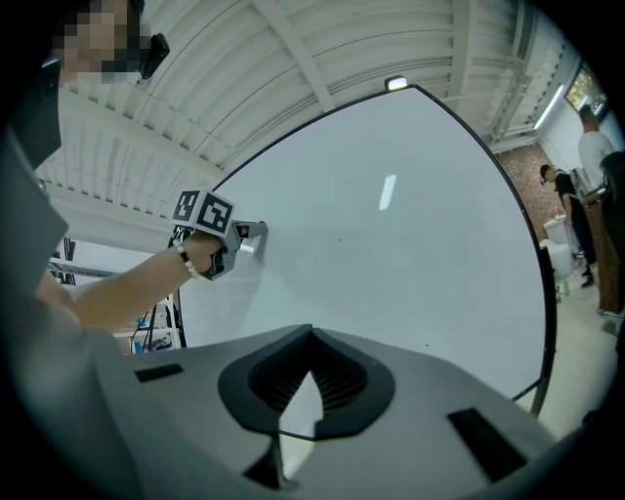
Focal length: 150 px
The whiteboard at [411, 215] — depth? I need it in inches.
about 9.5 in
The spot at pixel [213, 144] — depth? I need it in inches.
about 50.8 in
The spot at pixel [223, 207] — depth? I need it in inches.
about 8.9 in
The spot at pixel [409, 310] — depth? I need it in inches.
about 8.6 in
